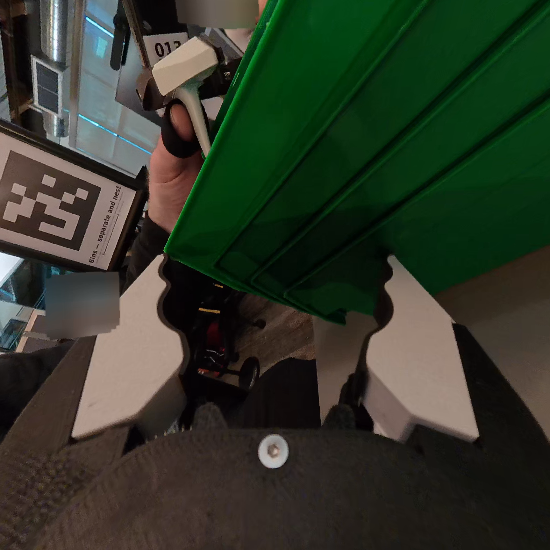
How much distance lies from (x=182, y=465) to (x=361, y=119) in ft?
0.343

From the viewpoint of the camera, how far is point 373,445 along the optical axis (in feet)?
0.165

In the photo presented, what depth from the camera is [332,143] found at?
0.091 meters

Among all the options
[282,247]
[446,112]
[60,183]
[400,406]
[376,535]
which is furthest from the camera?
[60,183]

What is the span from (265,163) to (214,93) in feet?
0.552

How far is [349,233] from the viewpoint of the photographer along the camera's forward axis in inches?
5.04

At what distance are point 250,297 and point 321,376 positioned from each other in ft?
6.408

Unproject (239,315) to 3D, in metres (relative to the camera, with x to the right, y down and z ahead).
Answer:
(-0.301, 0.343, 2.199)

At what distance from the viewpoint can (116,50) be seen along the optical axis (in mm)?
2755

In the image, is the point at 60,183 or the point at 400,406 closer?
the point at 400,406

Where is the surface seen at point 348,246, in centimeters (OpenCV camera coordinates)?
(3.8, -1.5, 13.2)

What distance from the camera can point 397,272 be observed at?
4.31 inches

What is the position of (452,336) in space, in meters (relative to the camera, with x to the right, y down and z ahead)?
(0.055, 0.019, 0.080)

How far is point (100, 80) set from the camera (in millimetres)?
4192

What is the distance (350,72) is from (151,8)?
0.229 meters

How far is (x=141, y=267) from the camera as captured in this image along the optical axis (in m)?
0.318

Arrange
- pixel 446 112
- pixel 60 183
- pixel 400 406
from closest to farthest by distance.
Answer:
1. pixel 400 406
2. pixel 446 112
3. pixel 60 183

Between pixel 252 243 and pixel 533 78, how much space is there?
0.371 feet

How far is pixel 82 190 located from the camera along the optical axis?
21.61 inches

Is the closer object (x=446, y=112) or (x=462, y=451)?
(x=462, y=451)

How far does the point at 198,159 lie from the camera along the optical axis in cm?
22.7

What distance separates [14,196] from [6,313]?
5141 mm

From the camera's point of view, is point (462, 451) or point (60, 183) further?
point (60, 183)
